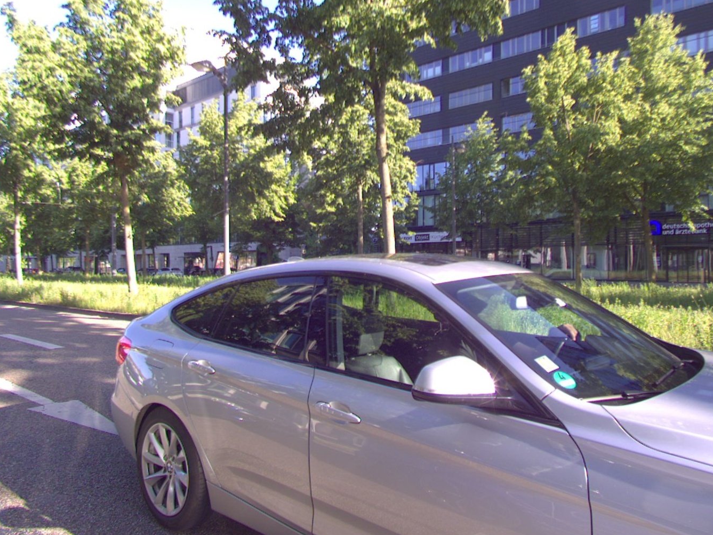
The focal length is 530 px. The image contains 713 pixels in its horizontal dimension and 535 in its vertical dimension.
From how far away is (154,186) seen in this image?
1436 inches

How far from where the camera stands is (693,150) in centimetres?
2843

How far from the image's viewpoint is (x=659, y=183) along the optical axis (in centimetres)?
2583

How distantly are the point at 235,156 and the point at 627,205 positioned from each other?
2281cm

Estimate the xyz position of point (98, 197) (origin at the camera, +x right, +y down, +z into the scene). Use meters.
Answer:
(-20.89, -5.52, 42.51)

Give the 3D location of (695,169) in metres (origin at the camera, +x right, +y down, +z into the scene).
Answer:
(15.63, -4.41, 24.83)

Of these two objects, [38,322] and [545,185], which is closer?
[38,322]

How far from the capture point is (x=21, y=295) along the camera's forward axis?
19.9 metres

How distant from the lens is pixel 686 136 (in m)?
24.1

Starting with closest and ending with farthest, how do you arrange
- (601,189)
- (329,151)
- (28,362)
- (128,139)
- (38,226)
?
(28,362) < (128,139) < (329,151) < (601,189) < (38,226)

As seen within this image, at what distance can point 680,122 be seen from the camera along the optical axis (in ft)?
81.5

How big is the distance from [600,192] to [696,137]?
204 inches

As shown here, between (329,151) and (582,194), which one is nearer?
(582,194)

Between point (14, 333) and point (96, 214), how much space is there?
34.1m

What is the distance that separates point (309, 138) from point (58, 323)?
8.30 m

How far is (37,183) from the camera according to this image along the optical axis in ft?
72.3

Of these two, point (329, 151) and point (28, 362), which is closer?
point (28, 362)

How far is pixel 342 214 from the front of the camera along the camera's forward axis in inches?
1488

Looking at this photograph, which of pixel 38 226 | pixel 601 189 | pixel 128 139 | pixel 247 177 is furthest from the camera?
pixel 38 226

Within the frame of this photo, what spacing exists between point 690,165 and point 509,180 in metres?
11.5

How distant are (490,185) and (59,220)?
1403 inches

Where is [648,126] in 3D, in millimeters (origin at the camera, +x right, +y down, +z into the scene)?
(13466, -6321, 24691)

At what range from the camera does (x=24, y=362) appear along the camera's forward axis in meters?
8.11
